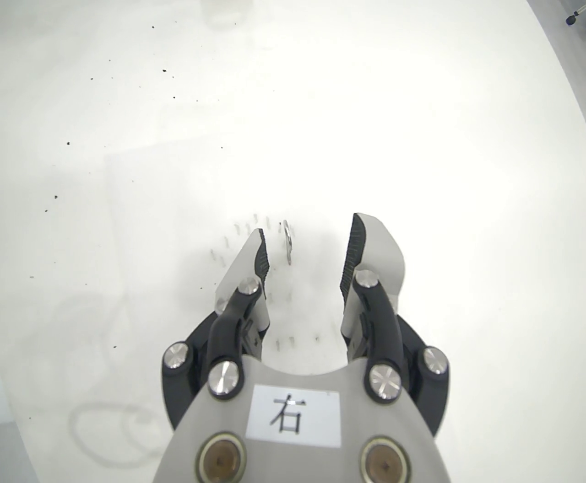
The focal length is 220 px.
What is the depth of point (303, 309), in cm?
14.7
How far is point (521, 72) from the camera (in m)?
0.19
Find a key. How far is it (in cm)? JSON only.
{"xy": [289, 242], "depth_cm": 14.9}
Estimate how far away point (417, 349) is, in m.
0.07
